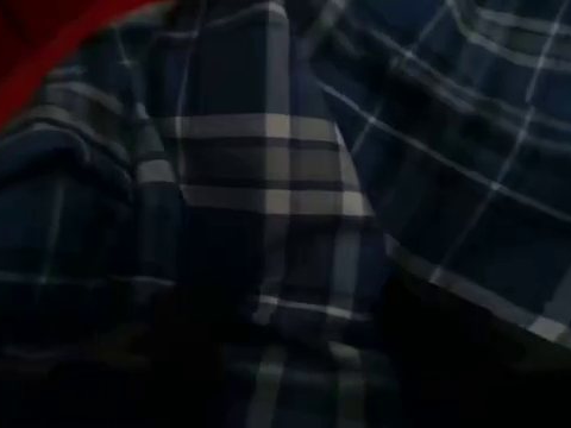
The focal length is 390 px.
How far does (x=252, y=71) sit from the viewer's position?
98 mm

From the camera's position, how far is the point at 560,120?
11.3cm

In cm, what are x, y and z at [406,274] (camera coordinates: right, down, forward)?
(3.0, 1.5, 9.8)

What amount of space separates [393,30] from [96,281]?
0.108 meters

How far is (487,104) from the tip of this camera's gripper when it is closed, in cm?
7.3

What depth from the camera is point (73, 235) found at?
0.092 meters

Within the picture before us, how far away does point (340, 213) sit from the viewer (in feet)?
0.311

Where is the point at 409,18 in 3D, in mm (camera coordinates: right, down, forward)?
(37, -59, 117)

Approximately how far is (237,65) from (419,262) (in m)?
0.069

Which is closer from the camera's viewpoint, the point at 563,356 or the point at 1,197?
the point at 563,356

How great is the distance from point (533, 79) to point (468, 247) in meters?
0.063

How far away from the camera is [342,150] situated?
9.9cm

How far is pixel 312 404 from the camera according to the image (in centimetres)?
7.8

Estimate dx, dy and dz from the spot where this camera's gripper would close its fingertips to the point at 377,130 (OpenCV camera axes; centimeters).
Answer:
(2.0, -4.4, 0.2)

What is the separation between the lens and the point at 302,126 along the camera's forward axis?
98 mm

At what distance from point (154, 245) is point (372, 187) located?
2.34 inches

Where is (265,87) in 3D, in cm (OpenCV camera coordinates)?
(-0.5, -3.2, 9.7)

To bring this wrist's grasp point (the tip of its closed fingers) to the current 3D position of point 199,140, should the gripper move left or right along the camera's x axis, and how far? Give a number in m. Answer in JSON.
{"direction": "left", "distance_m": 0.029}

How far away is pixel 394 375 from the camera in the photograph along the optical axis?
0.274 feet

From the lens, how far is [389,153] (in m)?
0.110

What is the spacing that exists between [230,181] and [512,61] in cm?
9.8

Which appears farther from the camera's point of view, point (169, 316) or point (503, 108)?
point (503, 108)
